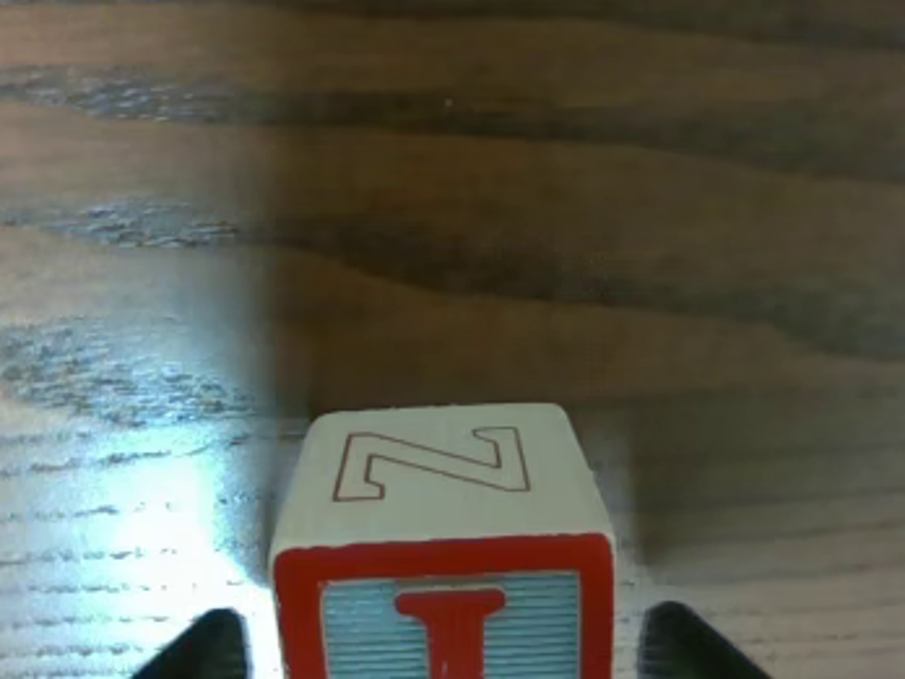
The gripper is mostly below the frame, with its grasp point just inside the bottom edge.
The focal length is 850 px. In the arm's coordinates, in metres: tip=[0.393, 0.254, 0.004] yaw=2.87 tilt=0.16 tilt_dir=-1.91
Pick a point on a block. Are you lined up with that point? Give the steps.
Block: pixel (445, 545)
Spot straight below the gripper: (432, 672)
Offset right in the image ≈ 0.001 m
Offset up in the image ≈ 0.024 m
Image right, in the arm's axes = (cos(yaw), sin(yaw)) = (cos(2.87), sin(2.87)) = (-0.963, 0.268)
Image up, in the arm's axes = (-sin(yaw), cos(yaw)) = (-0.268, -0.963)
Move = offset right × image right + offset up × image up = 0.001 × (-0.963, 0.268) + 0.024 × (-0.268, -0.963) = (-0.007, -0.023) m
Target = tip + move = (0.393, 0.254) + (-0.007, -0.023) = (0.386, 0.231) m
Length of the move = √((-0.007)² + (-0.023)²) = 0.024 m
Lined up (within 0.02 m)? 0.024 ≥ 0.02, so no
